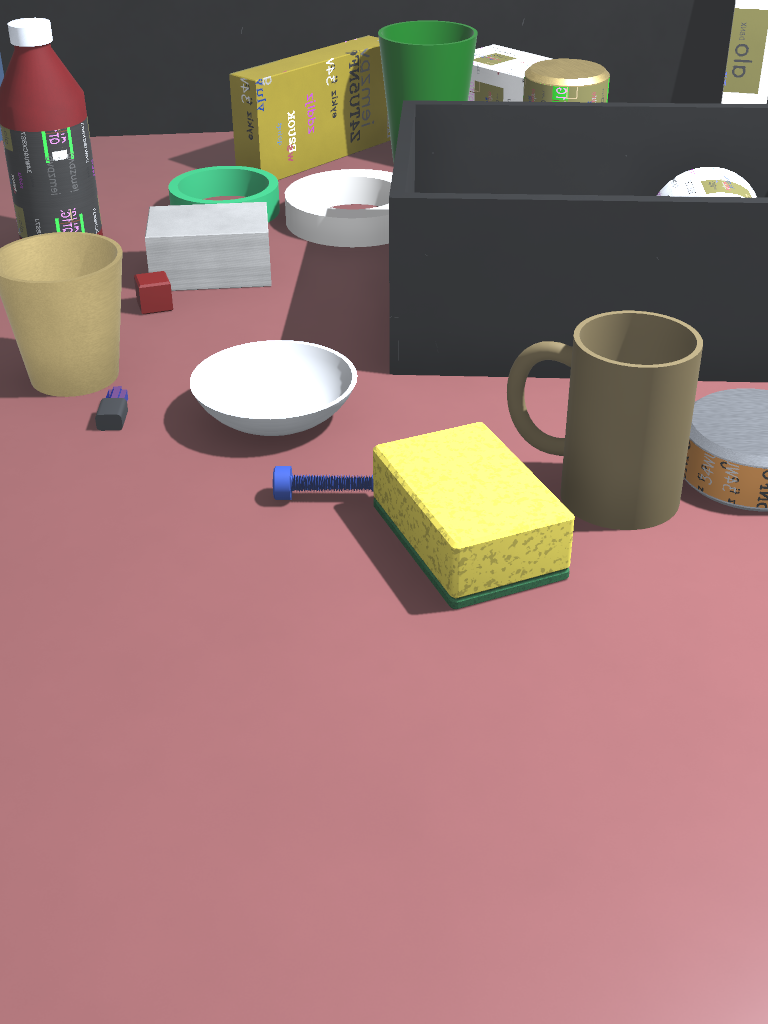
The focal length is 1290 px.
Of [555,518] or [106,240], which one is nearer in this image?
[555,518]

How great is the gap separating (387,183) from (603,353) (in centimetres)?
43.7

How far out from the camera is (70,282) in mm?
769

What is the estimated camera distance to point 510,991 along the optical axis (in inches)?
18.03

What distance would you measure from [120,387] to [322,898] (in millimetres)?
414

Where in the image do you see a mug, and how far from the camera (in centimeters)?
[619,415], 65.8 centimeters

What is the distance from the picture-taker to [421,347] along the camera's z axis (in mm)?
833

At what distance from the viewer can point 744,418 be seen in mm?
724

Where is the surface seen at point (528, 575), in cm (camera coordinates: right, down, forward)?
(7.2, 3.2, 64.6)

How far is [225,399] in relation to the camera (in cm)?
80.3

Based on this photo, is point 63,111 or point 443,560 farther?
point 63,111

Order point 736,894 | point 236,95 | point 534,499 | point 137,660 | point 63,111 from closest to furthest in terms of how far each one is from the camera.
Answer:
point 736,894 < point 137,660 < point 534,499 < point 63,111 < point 236,95

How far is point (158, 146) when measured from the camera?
1232 millimetres

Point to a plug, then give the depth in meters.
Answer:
(112, 410), 0.784 meters

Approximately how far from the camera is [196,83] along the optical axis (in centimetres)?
137.2

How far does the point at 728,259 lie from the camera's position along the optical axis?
788mm

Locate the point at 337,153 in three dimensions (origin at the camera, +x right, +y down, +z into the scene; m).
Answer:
(-0.043, -0.332, 1.194)

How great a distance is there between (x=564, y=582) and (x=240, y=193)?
1.961 ft

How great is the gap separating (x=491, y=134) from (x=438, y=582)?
0.43 m
